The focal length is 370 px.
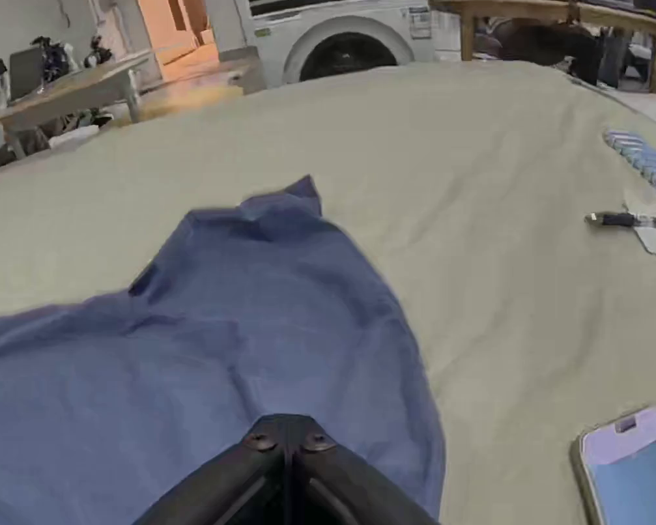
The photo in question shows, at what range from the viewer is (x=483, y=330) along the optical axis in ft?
0.754

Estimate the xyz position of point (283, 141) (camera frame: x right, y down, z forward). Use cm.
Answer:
(-6.5, -18.5, 54.1)

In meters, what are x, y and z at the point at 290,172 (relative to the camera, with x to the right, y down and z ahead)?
(-0.045, -0.110, 0.444)

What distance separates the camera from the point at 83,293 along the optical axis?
0.318 m

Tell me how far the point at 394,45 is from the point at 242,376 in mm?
1191

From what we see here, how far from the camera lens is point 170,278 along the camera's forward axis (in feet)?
0.944

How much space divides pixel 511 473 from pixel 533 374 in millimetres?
64

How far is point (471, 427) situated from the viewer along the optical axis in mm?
183

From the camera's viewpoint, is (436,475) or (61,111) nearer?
(436,475)

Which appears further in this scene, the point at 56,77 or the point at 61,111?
the point at 56,77

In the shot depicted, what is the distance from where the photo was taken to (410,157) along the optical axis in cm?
43.1

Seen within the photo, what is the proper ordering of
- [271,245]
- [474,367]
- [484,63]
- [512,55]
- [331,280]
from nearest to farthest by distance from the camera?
[474,367] < [331,280] < [271,245] < [484,63] < [512,55]

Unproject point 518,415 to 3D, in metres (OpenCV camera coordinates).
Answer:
(0.109, 0.085, 0.182)

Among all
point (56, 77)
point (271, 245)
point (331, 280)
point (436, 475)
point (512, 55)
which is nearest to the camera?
point (436, 475)

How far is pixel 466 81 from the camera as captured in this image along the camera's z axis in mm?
697

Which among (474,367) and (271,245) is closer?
(474,367)

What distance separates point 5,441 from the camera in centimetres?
18.5

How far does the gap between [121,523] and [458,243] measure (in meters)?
0.311

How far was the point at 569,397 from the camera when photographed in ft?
0.597

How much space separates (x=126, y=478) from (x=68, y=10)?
21.659 feet

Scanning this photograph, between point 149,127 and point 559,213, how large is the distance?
2.990 feet

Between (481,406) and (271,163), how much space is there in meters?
0.395

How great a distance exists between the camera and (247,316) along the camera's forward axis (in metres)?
0.253
